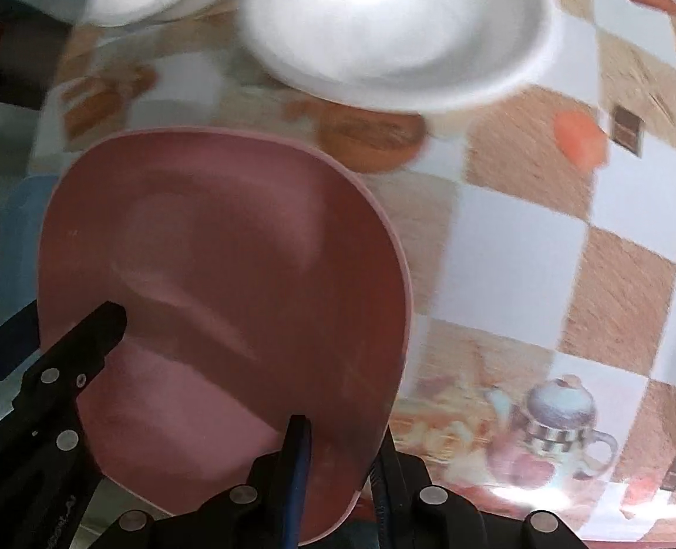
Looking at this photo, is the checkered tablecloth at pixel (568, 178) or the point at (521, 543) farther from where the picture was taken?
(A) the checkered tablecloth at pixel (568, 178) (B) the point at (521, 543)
(A)
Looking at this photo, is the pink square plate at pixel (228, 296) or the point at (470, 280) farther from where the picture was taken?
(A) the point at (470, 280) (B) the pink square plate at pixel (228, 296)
(A)
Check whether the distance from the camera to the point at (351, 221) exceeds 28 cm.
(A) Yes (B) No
(B)
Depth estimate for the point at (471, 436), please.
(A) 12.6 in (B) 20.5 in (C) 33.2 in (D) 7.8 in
(D)
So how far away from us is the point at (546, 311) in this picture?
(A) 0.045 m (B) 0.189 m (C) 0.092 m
(B)
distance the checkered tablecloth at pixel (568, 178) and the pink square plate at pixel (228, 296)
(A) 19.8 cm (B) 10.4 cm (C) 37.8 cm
(A)
